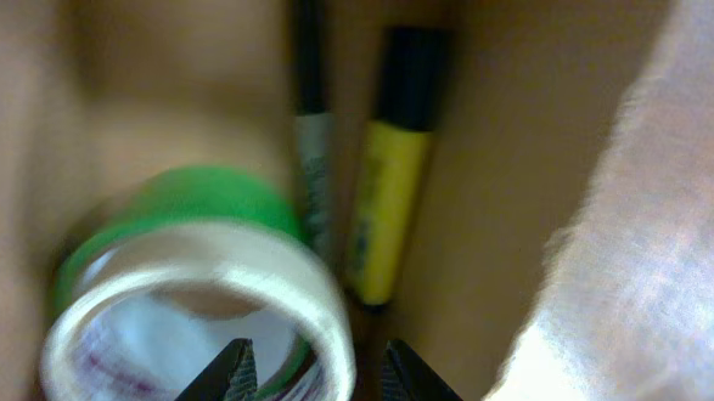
Prompt: Of the two sideways gaps around the pale tape roll at pixel [201, 259], is the gap to the left border the larger one? Answer in JSON.
Response: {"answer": "no"}

Prompt: If the robot was trying to centre the pale tape roll at pixel [201, 259], did its aim overshoot to the left? Answer in JSON.
Response: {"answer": "no"}

